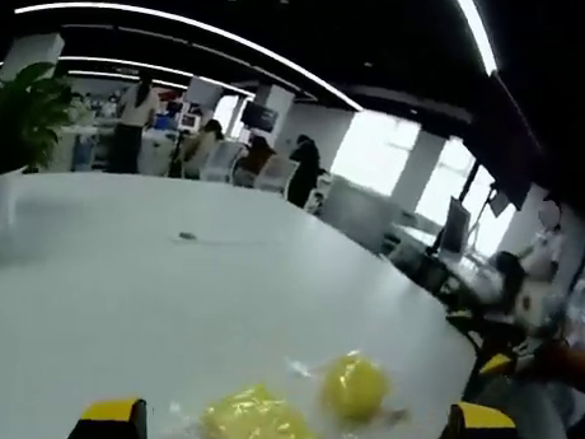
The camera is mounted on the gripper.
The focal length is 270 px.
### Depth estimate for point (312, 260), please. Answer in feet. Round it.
~2 ft

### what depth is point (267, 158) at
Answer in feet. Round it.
~11 ft

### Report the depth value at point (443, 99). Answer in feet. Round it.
~12 ft

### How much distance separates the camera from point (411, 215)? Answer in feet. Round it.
~14 ft

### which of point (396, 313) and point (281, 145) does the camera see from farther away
Point (281, 145)

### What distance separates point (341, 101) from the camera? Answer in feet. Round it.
~19 ft

